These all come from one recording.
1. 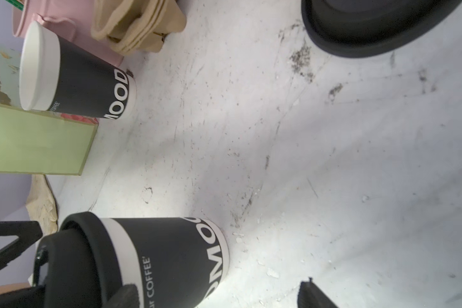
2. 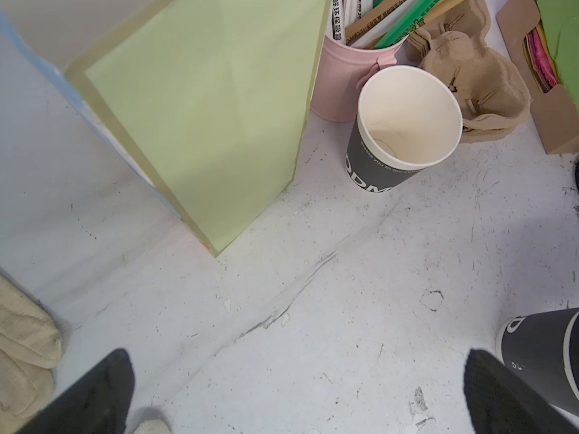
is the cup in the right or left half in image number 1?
left
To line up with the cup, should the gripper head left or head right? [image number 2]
right
